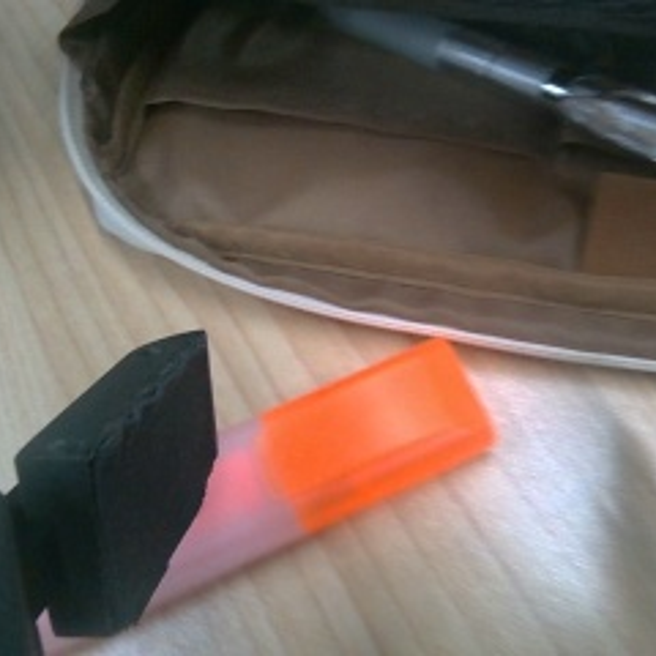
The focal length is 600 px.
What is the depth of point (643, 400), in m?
0.123
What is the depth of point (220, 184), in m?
0.143
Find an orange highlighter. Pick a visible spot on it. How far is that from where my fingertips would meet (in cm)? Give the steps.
Where the fingertips would meet: at (439, 361), depth ~ 11.2 cm
Orange highlighter: at (343, 446), depth ~ 10.8 cm
Forward = object depth - fingertip depth = 10.8 - 11.2 = -0.4 cm
Right of the fingertips ~ -1.8 cm
Down from the fingertips ~ 1.5 cm
Straight-line distance = sqrt(forward**2 + right**2 + down**2) = sqrt((-0.4)**2 + (-1.8)**2 + 1.5**2) = 2.4 cm
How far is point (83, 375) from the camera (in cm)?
13.5
